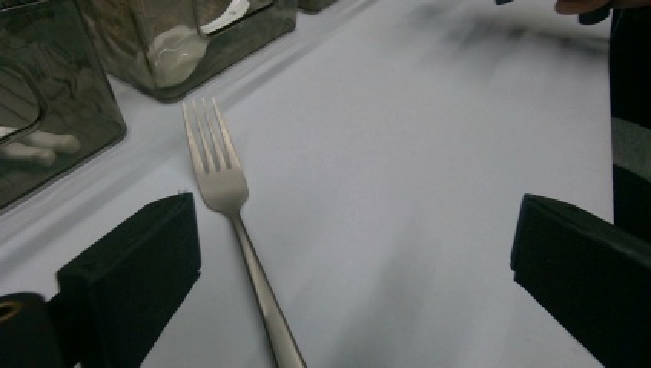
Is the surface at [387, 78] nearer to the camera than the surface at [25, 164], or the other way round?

the surface at [25, 164]

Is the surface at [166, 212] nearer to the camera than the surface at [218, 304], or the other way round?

the surface at [166, 212]

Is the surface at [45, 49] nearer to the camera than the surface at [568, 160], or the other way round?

the surface at [45, 49]

